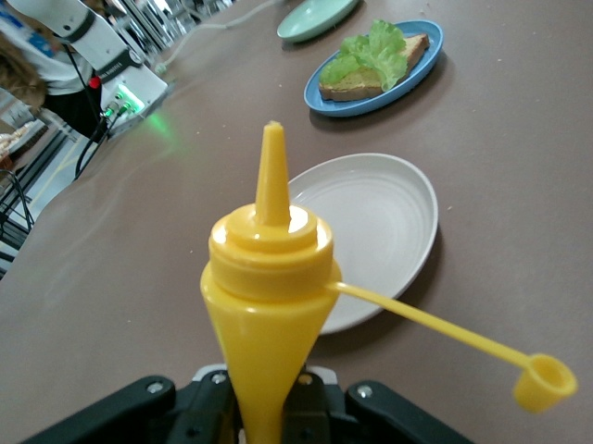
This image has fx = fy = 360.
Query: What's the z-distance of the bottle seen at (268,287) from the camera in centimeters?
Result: 10.1 centimeters
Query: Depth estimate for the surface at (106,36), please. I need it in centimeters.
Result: 95.6 centimeters
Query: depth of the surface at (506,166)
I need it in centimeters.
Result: 30.5 centimeters
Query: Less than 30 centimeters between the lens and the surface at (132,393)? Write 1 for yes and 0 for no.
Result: 1
